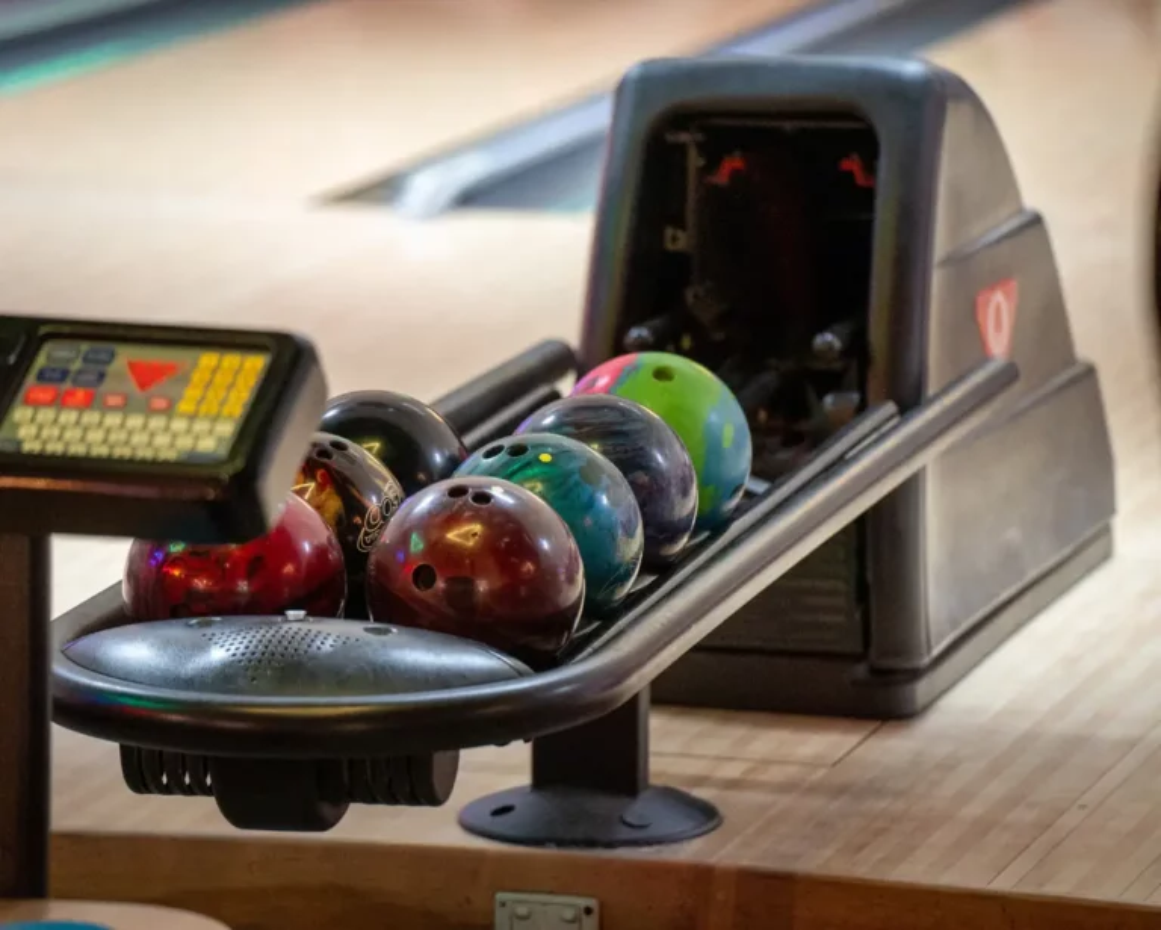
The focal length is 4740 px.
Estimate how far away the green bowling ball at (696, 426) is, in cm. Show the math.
Edges: (598, 364), (735, 509)
Actual size: about 21.2 cm
Size in the image = sqrt((735 - 598)^2 + (509 - 364)^2) = 199 px
Depth = focal length * actual size / size in the image = 4740 * 21.2 / 199 = 505.0 cm
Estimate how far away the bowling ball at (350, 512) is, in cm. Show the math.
Edges: (395, 477), (346, 615)
Actual size: about 14.7 cm
Size in the image = sqrt((395 - 346)^2 + (615 - 477)^2) = 146 px
Depth = focal length * actual size / size in the image = 4740 * 14.7 / 146 = 477.2 cm
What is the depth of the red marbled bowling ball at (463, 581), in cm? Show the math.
Edges: (367, 572), (584, 573)
Actual size: about 20.7 cm
Size in the image = sqrt((584 - 367)^2 + (573 - 572)^2) = 217 px
Depth = focal length * actual size / size in the image = 4740 * 20.7 / 217 = 452.2 cm
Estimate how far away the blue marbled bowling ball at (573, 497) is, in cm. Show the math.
Edges: (484, 446), (628, 593)
Actual size: about 20.3 cm
Size in the image = sqrt((628 - 484)^2 + (593 - 446)^2) = 206 px
Depth = focal length * actual size / size in the image = 4740 * 20.3 / 206 = 467.1 cm
